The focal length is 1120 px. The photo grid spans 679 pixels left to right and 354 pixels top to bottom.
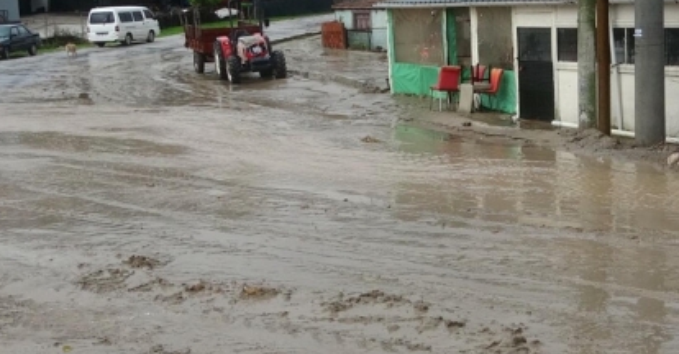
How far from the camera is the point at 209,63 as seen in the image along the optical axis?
117 ft

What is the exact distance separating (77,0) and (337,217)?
56.1 m

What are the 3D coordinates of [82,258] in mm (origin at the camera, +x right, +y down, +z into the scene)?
(-2118, 674, 9716)

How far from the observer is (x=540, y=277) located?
8.25m

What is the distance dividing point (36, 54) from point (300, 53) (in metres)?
10.5

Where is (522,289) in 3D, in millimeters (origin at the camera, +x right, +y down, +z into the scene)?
(1310, 808, 7948)

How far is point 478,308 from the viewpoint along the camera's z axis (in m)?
7.48

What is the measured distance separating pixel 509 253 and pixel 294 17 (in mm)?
57424

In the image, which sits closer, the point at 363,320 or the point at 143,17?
the point at 363,320

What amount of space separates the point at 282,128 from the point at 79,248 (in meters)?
10.7

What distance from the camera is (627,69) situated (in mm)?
16905

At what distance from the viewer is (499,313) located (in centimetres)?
733

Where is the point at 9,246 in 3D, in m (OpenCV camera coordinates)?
(-2.88, 0.61, 10.33)

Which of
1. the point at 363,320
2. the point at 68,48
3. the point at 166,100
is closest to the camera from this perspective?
the point at 363,320

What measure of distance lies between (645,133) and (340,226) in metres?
6.44

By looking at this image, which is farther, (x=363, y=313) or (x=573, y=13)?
(x=573, y=13)

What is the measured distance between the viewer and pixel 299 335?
23.2 feet

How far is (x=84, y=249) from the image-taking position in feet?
33.0

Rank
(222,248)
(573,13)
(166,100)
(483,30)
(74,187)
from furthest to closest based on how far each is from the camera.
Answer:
1. (166,100)
2. (483,30)
3. (573,13)
4. (74,187)
5. (222,248)

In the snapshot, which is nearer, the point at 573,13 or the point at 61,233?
the point at 61,233

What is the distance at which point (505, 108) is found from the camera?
2146 cm

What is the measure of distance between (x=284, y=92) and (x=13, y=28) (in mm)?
19883

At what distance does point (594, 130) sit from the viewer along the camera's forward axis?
17.0 m
